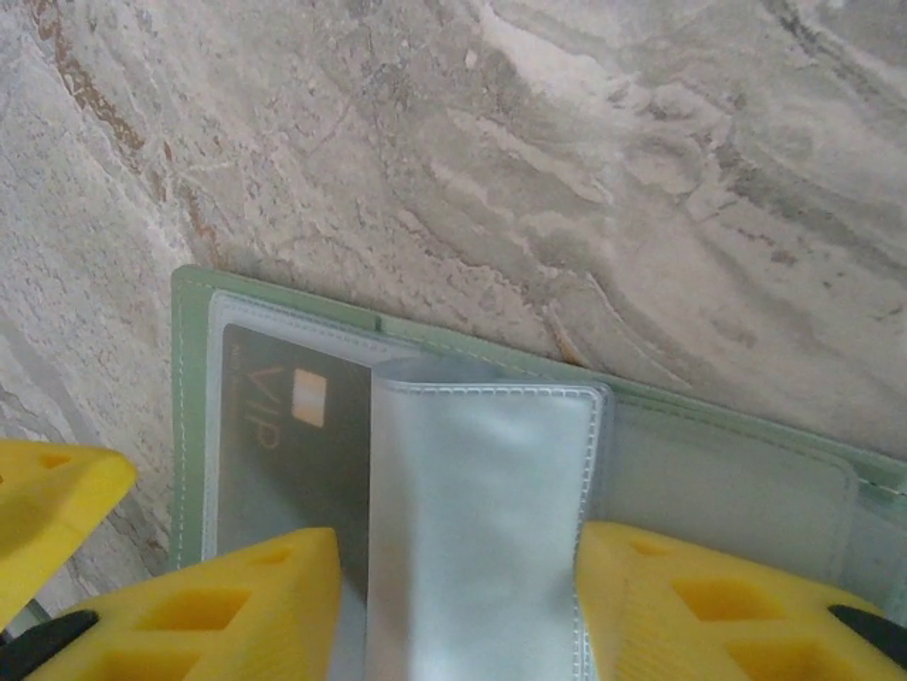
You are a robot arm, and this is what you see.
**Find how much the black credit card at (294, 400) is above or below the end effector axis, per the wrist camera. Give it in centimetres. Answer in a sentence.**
It's 1.1 cm up.

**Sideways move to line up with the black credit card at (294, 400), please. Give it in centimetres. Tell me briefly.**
3.5 cm left, roughly.

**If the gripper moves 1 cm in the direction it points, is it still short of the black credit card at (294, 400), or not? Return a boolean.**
True

